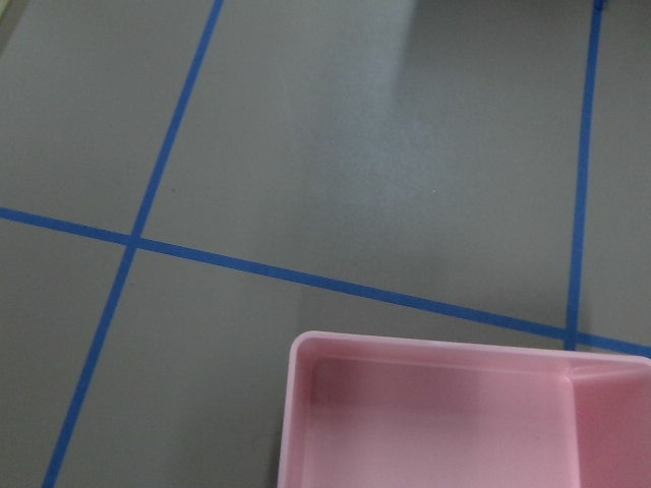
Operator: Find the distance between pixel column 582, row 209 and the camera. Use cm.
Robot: 44.3 cm
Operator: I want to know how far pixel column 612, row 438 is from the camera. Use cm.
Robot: 34.6 cm
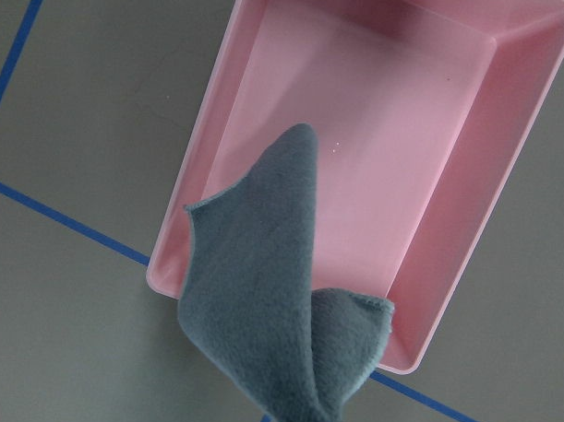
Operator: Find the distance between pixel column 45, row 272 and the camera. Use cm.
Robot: 45.3 cm
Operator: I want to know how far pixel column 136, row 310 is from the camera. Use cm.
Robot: 46.2 cm
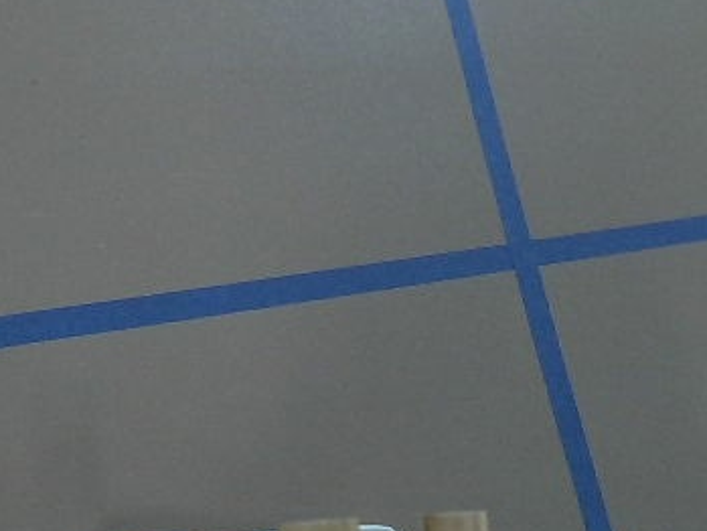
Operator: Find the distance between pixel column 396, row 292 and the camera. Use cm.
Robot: 33.2 cm
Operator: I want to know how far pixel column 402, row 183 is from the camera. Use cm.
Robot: 34.5 cm
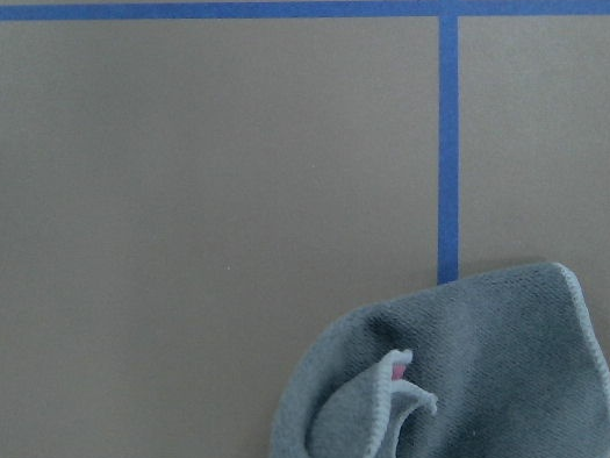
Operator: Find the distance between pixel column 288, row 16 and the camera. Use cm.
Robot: 29.9 cm
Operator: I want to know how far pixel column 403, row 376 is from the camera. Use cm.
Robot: 24.1 cm
